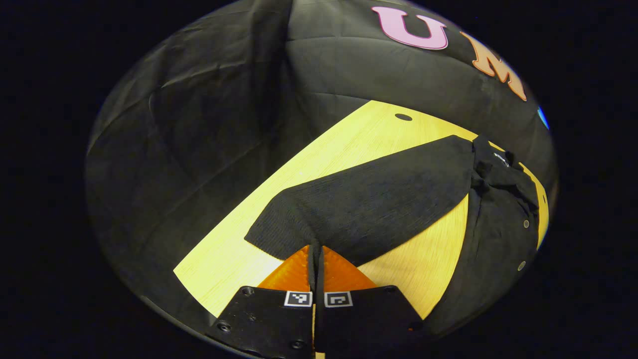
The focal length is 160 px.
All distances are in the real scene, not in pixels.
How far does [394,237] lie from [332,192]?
0.091 m

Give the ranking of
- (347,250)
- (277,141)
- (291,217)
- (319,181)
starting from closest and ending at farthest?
(347,250), (291,217), (319,181), (277,141)

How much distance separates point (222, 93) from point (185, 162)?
25.7cm

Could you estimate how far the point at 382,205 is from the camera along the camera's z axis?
16.7cm

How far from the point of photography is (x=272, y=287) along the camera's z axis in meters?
0.070

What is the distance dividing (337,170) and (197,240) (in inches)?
21.30

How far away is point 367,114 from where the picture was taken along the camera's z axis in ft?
1.188

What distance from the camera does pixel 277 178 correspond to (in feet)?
0.719

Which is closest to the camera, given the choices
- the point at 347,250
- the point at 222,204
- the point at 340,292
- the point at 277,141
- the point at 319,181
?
the point at 340,292

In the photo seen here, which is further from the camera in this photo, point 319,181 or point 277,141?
point 277,141

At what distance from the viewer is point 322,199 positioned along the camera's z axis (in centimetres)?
17.9

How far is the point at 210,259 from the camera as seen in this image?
13.1 centimetres

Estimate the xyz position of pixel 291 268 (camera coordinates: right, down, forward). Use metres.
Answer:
(-0.019, 0.070, 0.095)

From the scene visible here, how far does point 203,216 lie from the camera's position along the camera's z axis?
0.407 m

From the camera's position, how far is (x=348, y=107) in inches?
23.28

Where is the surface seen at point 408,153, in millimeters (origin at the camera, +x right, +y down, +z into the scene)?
(149, -53, 229)

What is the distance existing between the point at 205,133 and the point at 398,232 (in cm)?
51.4

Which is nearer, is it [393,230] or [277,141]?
[393,230]

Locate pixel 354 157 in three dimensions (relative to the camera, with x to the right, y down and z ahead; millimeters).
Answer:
(54, -41, 236)

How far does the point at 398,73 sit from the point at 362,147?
0.464 m

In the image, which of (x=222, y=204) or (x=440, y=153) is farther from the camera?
(x=222, y=204)

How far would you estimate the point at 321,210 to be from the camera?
0.556ft

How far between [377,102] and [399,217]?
46.3 cm
